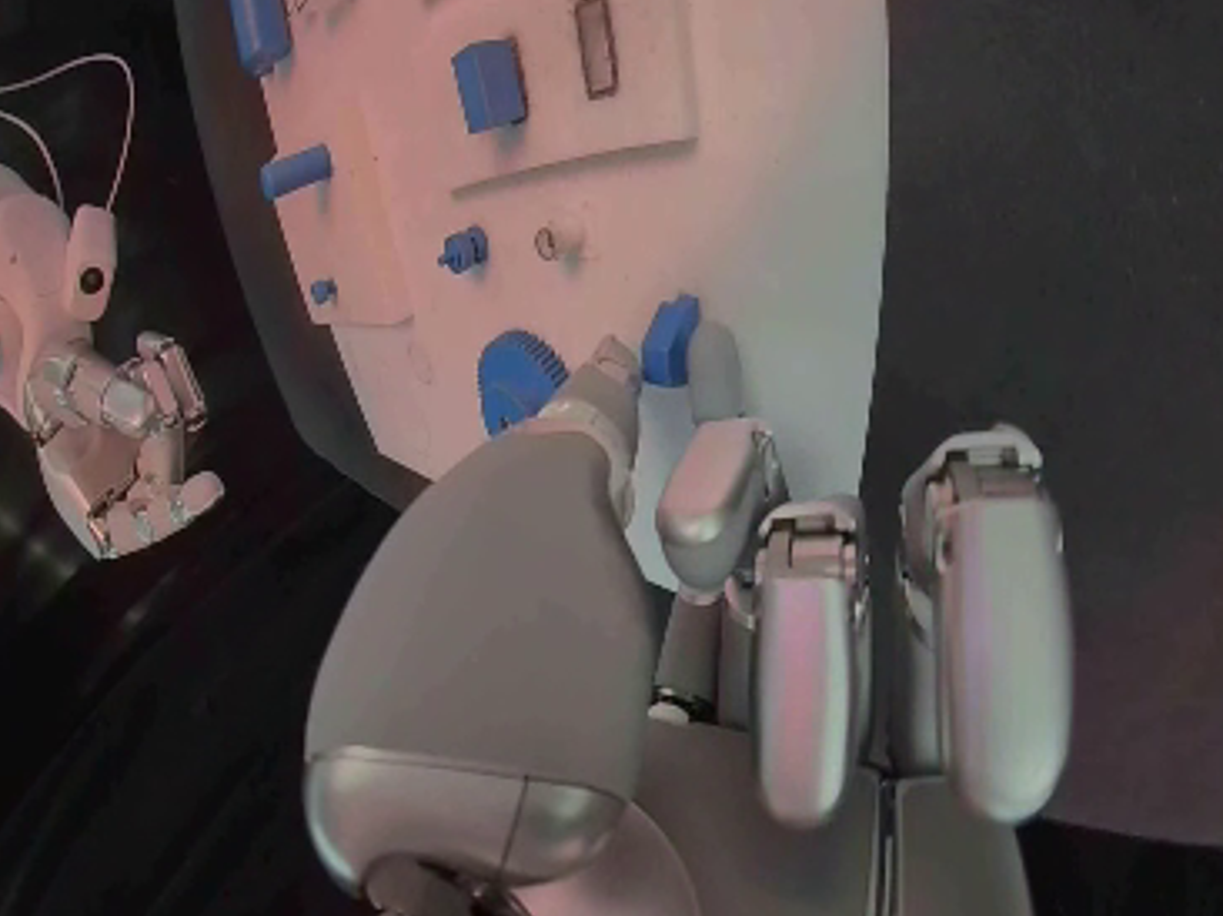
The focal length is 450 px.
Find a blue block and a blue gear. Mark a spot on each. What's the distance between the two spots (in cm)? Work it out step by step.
Blue block: pixel (489, 71), depth ~ 11.7 cm
Blue gear: pixel (516, 372), depth ~ 18.9 cm
Gap across the image ~ 6.7 cm
Depth gap = 18.9 - 11.7 = 7.2 cm
Distance = sqrt(gap across the image**2 + depth gap**2) = sqrt(6.7**2 + 7.2**2) = 9.8 cm
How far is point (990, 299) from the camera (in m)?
0.100
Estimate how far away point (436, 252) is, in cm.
19.9
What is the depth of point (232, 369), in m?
0.655
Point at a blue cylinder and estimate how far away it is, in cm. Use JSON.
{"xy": [289, 172], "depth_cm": 17.5}
